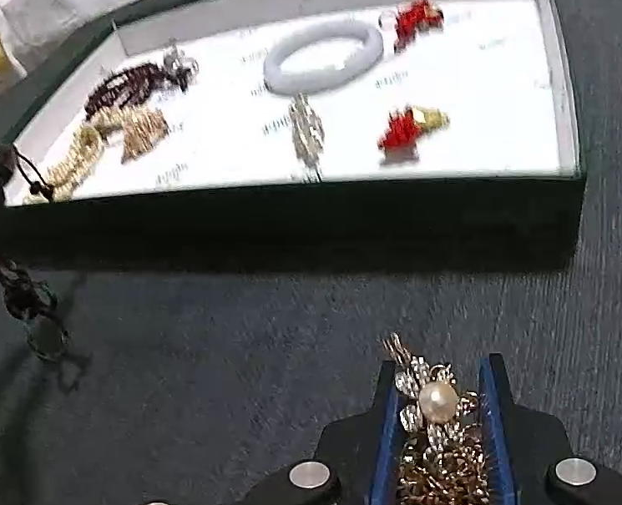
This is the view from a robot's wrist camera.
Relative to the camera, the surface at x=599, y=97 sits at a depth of 19.7 centimeters.
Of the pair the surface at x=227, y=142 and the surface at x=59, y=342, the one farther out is the surface at x=227, y=142.
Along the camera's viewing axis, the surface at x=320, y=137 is 22.6 centimeters out.
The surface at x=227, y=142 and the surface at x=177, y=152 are 3.0 centimeters apart.
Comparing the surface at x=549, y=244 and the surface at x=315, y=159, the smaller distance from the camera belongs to the surface at x=549, y=244.
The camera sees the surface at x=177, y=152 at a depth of 26.1 centimeters.
